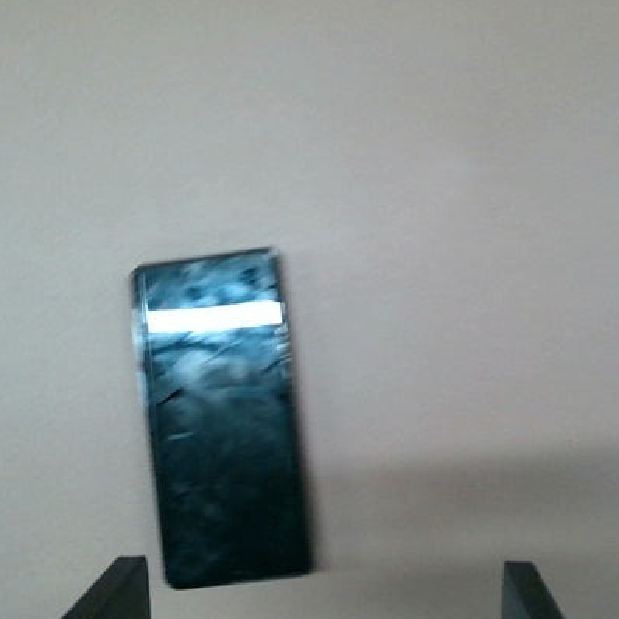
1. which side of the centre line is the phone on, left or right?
left
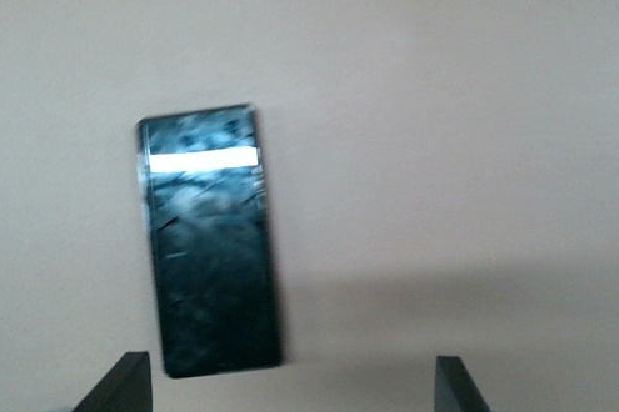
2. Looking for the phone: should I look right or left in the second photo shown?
left
